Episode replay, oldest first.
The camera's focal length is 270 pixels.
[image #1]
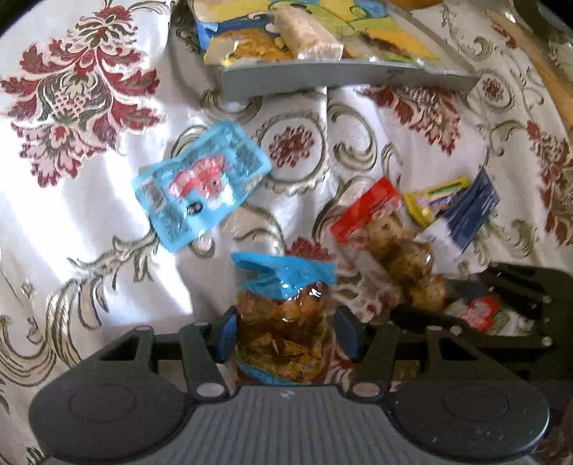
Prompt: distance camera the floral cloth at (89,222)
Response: Approx. 13.0 cm

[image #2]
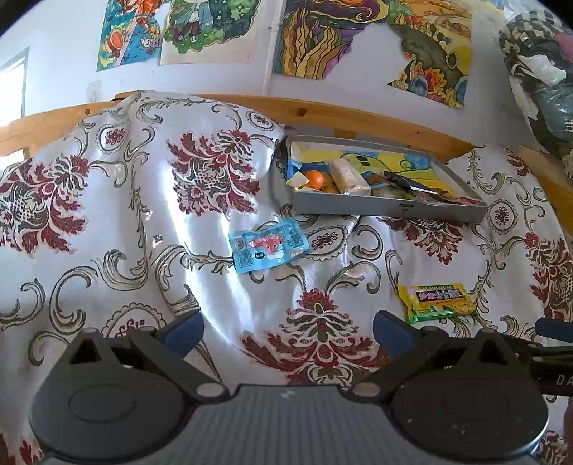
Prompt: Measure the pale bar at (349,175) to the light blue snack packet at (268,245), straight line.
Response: Approx. 17.8 cm

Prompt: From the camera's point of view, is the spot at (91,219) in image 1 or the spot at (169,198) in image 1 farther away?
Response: The spot at (169,198) in image 1

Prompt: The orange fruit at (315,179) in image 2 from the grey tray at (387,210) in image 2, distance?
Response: Approx. 11.4 cm

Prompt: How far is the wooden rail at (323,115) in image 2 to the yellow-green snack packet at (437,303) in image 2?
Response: Approx. 46.0 cm

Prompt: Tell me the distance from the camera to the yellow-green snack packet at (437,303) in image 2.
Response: Approx. 28.4 cm

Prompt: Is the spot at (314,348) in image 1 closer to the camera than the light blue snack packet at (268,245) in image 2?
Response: Yes

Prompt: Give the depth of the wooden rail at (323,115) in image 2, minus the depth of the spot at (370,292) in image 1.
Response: 35.7 cm

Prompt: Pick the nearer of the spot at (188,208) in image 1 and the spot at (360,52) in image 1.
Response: The spot at (188,208) in image 1

